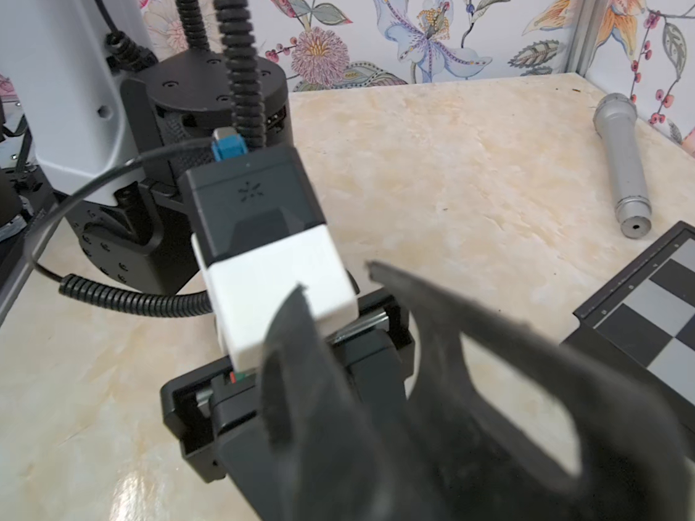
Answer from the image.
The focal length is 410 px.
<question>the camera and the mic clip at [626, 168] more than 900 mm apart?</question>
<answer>no</answer>
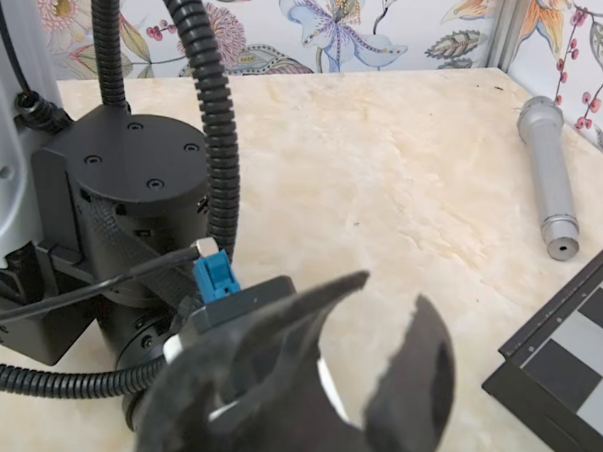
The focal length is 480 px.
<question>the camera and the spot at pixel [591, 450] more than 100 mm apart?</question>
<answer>yes</answer>
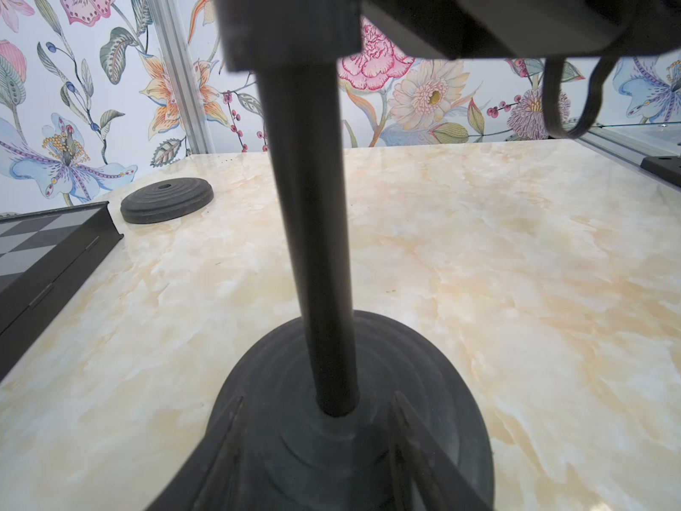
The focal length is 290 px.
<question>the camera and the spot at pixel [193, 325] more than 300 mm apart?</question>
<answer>no</answer>
